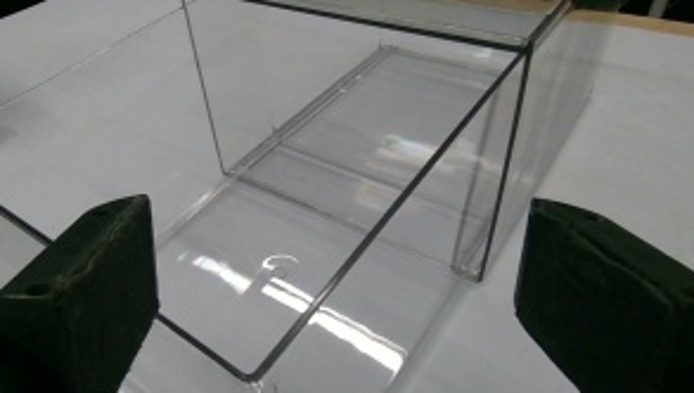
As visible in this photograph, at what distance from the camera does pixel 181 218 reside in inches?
10.65

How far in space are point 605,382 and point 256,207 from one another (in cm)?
21.5

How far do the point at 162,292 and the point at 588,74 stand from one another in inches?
10.03

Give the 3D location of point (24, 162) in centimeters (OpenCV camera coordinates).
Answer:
(-13.4, -1.4, 20.1)

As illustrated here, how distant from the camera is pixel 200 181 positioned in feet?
0.963

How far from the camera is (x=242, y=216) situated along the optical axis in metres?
0.270

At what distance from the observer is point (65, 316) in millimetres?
61

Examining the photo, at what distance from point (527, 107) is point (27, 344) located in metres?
0.166

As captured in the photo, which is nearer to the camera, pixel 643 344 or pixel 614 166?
pixel 643 344

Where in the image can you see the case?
[363, 79]

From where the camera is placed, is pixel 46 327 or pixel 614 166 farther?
pixel 614 166

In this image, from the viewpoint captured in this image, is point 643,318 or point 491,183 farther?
point 491,183

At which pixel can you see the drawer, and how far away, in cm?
(185, 271), 24.3 cm

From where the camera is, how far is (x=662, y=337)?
7.1 cm

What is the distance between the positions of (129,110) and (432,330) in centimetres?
16.7

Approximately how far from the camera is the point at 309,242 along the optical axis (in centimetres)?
25.6

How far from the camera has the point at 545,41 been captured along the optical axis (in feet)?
0.569

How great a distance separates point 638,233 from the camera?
25.7 centimetres

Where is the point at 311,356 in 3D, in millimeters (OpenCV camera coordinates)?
(-15, 65, 207)
